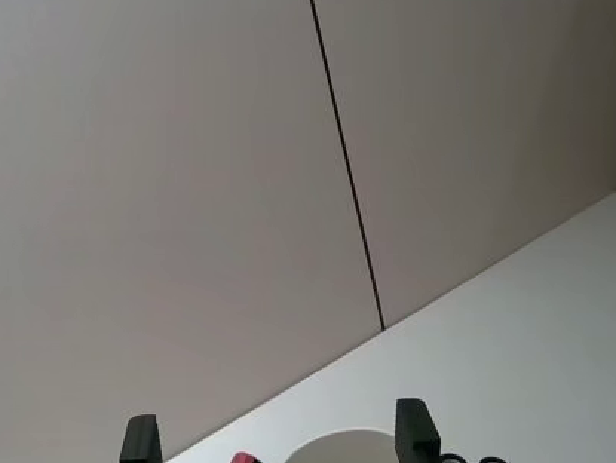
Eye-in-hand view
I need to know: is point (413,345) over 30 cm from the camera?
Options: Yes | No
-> Yes
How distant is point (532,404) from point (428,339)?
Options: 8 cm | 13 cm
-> 13 cm
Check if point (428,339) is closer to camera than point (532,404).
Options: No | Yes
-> No
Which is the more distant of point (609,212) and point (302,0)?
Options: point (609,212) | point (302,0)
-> point (609,212)
